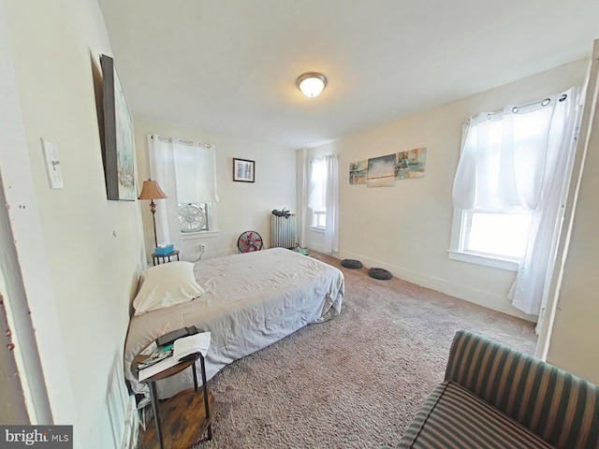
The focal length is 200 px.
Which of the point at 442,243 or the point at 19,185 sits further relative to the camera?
the point at 442,243

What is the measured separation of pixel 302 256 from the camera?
267 cm

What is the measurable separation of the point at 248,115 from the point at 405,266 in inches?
129

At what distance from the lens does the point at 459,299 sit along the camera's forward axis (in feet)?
8.44

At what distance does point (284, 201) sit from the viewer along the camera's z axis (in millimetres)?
4773

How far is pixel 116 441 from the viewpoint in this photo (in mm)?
893

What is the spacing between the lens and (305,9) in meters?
1.33

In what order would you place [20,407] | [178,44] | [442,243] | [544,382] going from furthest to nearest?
[442,243], [178,44], [544,382], [20,407]

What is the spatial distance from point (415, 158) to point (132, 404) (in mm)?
3728

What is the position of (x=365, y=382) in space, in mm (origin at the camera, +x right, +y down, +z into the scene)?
(477, 1139, 1457)

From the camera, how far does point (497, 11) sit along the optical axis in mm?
1322

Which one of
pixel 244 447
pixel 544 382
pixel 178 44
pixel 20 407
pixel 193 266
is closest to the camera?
pixel 20 407

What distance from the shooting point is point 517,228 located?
220 cm

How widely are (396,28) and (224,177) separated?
329cm

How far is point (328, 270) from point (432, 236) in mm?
1671

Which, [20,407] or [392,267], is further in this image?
[392,267]

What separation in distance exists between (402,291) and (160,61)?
3721 millimetres

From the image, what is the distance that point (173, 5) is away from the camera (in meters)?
1.30

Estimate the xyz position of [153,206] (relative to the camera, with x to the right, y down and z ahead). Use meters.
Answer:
(-2.13, -0.27, 2.96)

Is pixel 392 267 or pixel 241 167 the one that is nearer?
pixel 392 267

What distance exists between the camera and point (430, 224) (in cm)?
282

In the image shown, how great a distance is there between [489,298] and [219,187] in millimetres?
4347

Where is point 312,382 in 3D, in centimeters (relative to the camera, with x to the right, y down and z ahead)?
(9, 113, 145)
